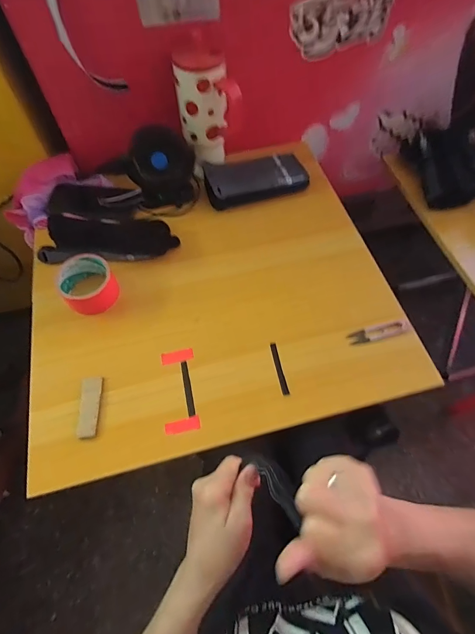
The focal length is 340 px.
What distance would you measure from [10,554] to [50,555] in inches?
3.53

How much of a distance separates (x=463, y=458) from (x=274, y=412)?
0.784 meters

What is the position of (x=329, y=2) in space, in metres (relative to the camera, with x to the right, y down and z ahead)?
(0.153, -0.522, 0.559)

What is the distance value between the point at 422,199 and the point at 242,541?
734 millimetres

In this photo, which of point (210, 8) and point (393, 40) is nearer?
point (210, 8)

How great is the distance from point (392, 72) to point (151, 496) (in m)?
1.168

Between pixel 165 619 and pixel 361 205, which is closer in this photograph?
pixel 165 619

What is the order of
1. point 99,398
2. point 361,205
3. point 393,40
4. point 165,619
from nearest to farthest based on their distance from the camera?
point 165,619
point 99,398
point 393,40
point 361,205

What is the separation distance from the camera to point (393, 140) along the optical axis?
835 millimetres

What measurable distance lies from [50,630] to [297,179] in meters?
1.172

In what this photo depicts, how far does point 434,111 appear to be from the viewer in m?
0.786

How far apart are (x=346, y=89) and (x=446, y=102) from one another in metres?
0.249

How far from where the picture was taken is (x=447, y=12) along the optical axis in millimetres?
618

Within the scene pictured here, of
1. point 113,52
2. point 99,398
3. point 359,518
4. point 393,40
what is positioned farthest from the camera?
point 393,40

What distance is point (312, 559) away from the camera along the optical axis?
0.246m

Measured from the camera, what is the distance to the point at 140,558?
2.857 ft

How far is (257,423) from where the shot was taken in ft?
1.749

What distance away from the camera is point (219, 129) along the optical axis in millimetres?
622

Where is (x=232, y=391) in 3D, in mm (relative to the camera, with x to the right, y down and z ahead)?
(-8, 121, 544)

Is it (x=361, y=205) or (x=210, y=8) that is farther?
(x=361, y=205)

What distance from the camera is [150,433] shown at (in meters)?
0.493

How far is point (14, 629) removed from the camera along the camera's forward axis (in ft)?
2.545

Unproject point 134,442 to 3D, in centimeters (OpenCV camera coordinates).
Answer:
(-14.8, 17.9, 48.1)
